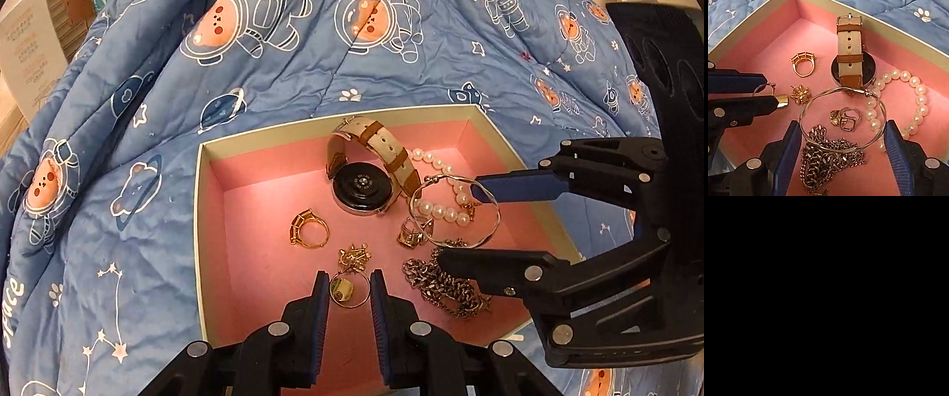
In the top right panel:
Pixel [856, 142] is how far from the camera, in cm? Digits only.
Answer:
15.6
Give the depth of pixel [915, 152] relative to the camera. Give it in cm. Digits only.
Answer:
8.8
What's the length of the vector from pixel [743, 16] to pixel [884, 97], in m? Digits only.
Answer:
0.205
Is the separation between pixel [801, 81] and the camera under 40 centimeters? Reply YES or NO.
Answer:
YES
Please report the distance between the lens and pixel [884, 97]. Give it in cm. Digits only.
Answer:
16.8
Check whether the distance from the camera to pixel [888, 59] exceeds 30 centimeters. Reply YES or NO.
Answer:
NO
